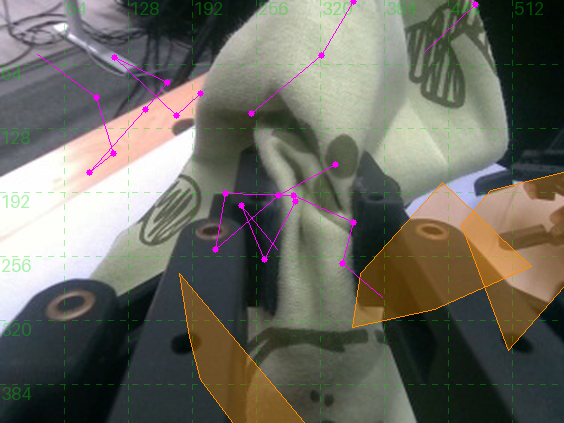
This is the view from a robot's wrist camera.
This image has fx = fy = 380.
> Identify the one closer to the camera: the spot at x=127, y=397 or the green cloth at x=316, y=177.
the spot at x=127, y=397
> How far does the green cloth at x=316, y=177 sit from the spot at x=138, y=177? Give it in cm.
approximately 38.4 cm
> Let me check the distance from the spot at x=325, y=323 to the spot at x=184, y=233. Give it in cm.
approximately 4.0 cm
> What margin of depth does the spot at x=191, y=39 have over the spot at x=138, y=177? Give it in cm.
approximately 141.0 cm
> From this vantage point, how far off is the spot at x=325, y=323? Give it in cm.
approximately 9.1 cm
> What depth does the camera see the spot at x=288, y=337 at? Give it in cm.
approximately 9.2 cm
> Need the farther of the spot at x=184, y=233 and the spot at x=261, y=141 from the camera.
the spot at x=261, y=141
